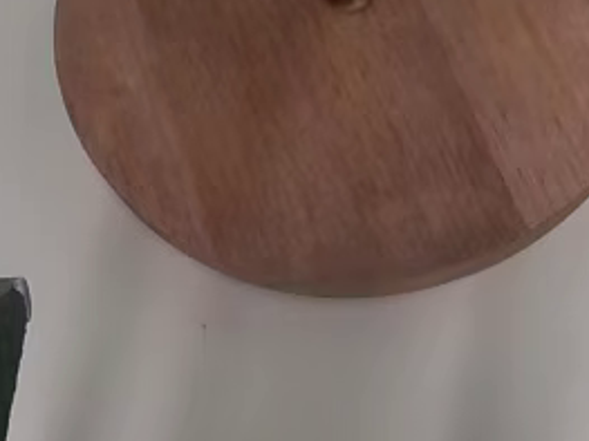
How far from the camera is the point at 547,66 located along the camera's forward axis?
190 mm

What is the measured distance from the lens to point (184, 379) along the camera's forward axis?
0.189 meters

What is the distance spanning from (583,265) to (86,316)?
0.108 meters

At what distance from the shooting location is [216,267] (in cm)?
18.9

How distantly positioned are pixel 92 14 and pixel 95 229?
5.2 centimetres

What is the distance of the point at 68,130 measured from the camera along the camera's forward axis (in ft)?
0.702

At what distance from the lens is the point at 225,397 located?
18.7 cm

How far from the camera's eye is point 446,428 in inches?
7.03

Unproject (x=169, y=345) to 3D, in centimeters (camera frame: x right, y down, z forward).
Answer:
(-2.7, 2.7, 19.2)

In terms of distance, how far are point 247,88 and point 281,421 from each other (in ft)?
0.240

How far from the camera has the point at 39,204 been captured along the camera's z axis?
0.208m

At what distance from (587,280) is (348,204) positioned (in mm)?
52

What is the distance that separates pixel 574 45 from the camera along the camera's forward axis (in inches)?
7.52

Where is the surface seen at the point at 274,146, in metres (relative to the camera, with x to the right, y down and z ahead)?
(-0.005, -0.016, 0.192)

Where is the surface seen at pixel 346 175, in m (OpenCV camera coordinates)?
(0.011, -0.009, 0.188)

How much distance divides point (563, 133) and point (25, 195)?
123mm

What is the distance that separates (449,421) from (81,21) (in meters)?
0.125

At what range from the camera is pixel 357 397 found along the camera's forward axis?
0.600 feet
